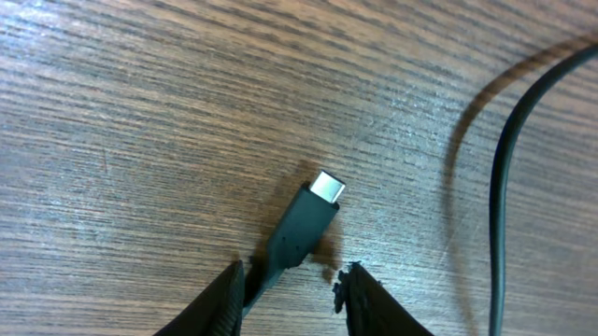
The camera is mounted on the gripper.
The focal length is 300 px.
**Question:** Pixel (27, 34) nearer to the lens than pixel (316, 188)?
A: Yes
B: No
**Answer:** A

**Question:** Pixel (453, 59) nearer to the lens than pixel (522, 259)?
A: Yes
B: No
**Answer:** A

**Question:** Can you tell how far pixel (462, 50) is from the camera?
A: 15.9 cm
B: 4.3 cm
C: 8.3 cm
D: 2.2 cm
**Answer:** C

